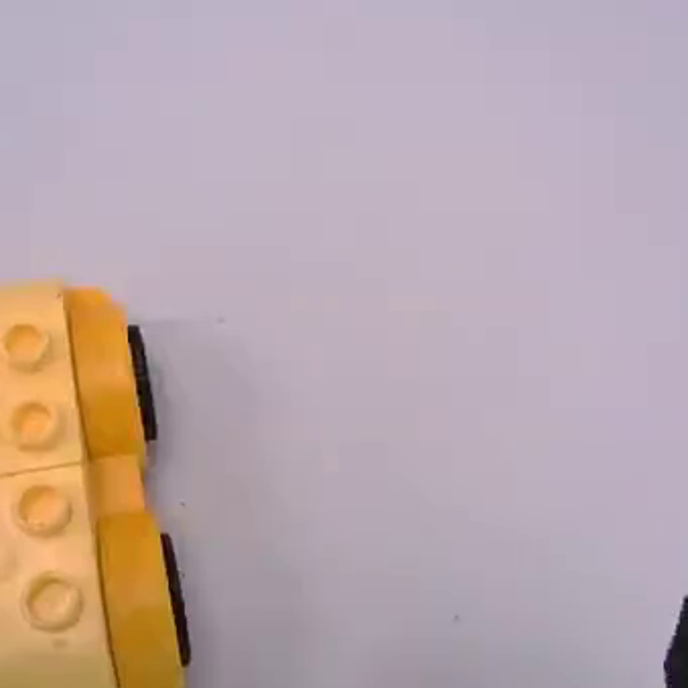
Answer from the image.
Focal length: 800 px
<question>What's the approach distance from the fingertips to the block at (x=3, y=601)? Use a full sentence.</question>
<answer>The forward offset of the block at (x=3, y=601) from the gripper's fingertips along the approach axis is 3.2 cm.</answer>
<question>If the gripper were to line up with the block at (x=3, y=601), would it shift left or right? Use a full sentence.</question>
<answer>In the photo, the block at (x=3, y=601) is found to the left of the gripper.</answer>
